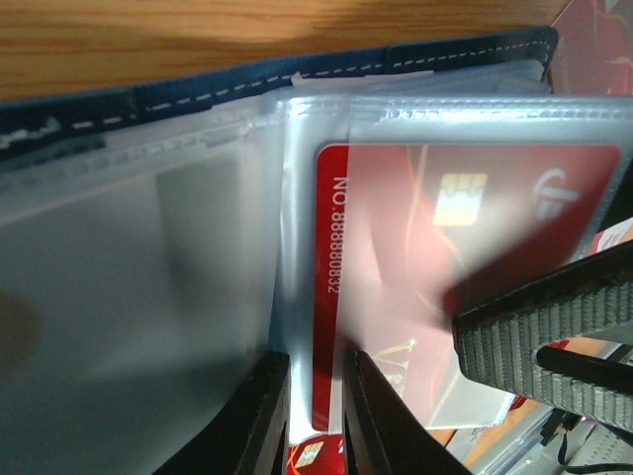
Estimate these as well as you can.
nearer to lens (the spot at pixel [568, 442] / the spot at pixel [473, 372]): The spot at pixel [473, 372].
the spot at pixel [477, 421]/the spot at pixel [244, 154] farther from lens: The spot at pixel [477, 421].
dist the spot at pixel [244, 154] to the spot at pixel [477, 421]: 0.11 metres.
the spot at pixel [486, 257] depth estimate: 0.08 metres.
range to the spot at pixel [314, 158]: 0.06 metres.
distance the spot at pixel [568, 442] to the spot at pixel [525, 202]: 0.53 metres.
